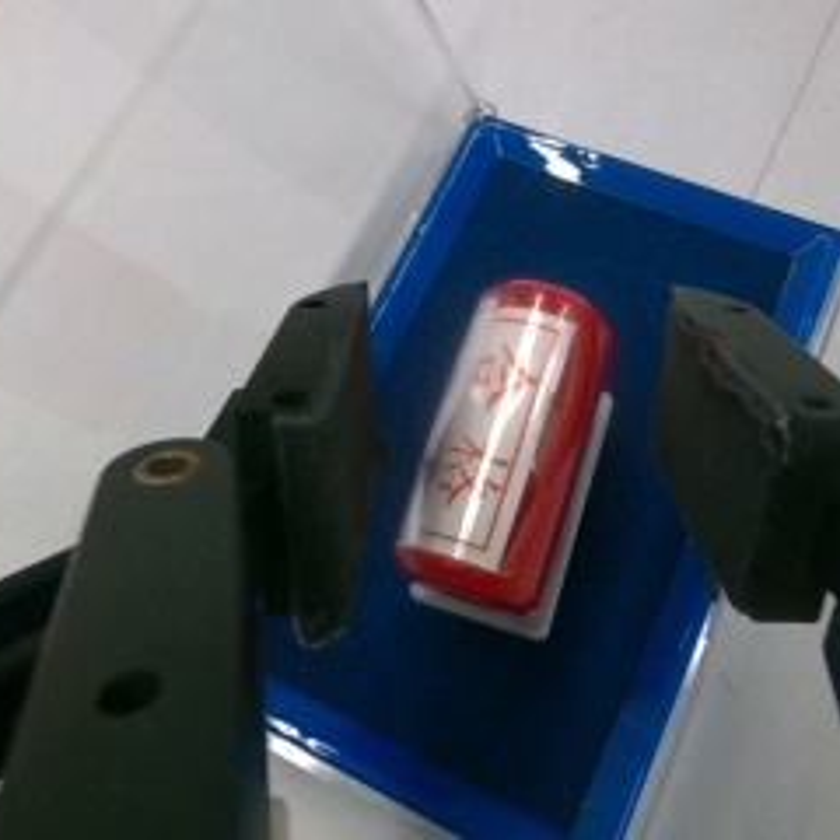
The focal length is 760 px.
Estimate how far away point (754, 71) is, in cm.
18.4
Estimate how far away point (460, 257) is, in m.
0.160
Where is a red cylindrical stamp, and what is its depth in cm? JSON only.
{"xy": [505, 449], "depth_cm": 11.3}
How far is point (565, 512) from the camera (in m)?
0.118
